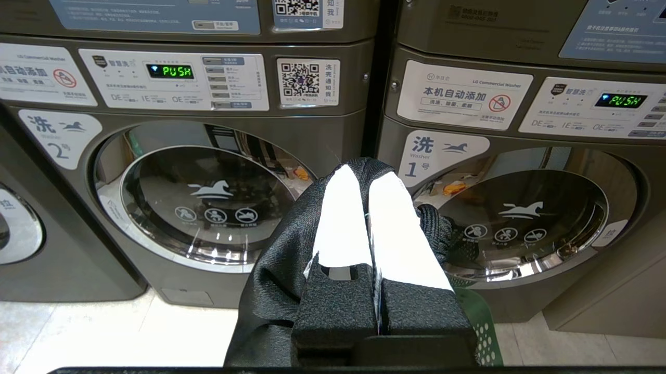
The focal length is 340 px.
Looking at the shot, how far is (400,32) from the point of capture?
0.506 metres

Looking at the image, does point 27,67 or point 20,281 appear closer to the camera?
point 27,67

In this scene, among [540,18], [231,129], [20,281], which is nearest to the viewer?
[540,18]

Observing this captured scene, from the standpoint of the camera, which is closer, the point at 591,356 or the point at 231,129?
the point at 231,129

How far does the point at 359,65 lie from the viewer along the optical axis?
0.552m

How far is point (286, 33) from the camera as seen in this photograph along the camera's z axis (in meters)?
0.497

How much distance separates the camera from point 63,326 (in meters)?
1.160

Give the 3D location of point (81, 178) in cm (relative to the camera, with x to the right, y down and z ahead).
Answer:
(-54.4, -1.9, 72.8)

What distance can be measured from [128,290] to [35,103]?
2.596 ft

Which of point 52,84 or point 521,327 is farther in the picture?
point 521,327

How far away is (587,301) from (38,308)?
1.886 metres

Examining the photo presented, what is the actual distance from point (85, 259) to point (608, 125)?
131.5cm

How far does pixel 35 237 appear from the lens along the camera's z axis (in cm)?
89.6

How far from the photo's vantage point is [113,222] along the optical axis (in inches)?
33.06

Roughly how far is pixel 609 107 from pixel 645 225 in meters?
0.496

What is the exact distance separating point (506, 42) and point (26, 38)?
694 millimetres

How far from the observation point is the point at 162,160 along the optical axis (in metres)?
0.700

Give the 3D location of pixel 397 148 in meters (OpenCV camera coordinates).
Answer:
(0.120, -0.073, 0.646)

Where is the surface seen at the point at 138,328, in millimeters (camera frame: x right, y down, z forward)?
(-678, 487, 1167)

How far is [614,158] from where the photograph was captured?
25.02 inches

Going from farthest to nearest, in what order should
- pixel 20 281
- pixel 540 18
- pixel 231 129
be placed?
pixel 20 281, pixel 231 129, pixel 540 18

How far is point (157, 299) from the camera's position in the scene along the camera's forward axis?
123.0cm

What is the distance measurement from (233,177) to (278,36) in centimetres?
34.6
